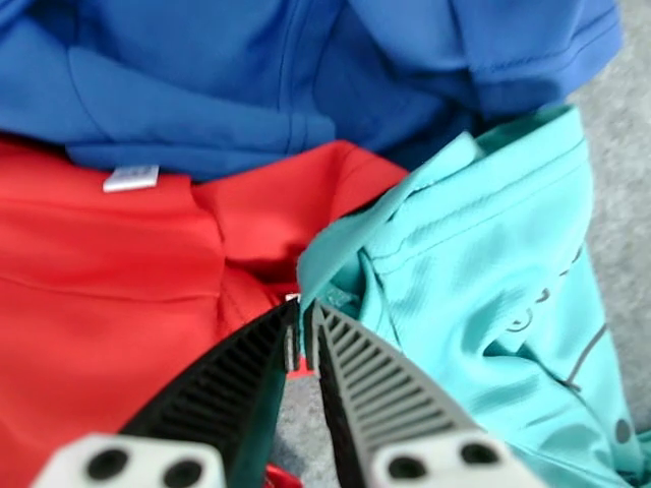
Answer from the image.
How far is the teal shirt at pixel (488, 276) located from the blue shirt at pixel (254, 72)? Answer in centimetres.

10.5

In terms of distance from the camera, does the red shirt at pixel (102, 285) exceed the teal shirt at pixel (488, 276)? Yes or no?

no

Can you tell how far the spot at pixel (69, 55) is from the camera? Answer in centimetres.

13.4

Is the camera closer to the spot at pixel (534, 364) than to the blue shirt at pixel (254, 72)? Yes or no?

no

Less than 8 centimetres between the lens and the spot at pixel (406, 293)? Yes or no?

no

